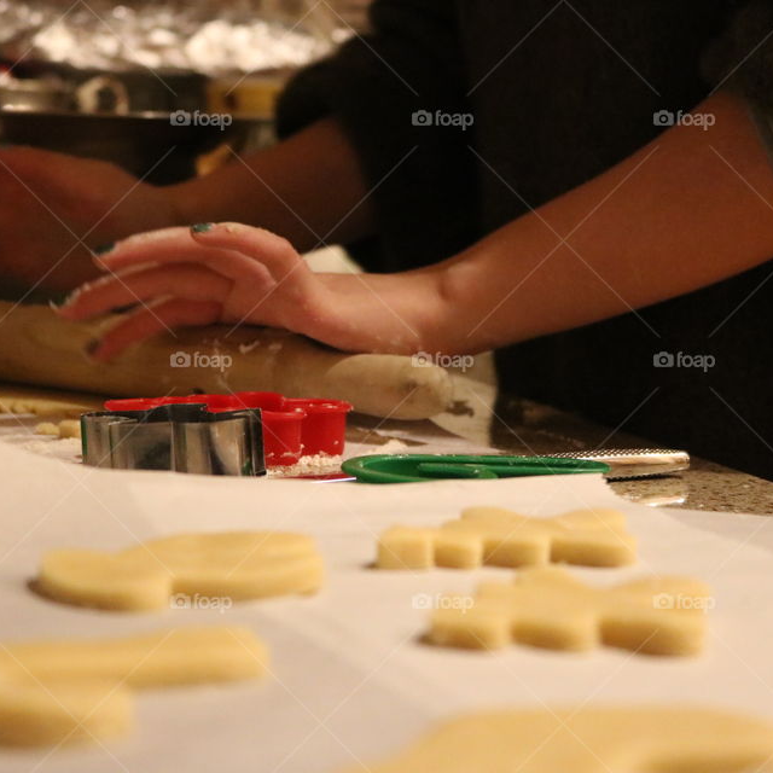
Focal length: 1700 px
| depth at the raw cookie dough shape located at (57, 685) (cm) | 40 |
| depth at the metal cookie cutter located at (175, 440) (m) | 0.56 |
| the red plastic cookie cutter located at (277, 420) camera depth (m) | 0.62 |
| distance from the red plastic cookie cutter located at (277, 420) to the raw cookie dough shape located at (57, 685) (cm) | 22 |
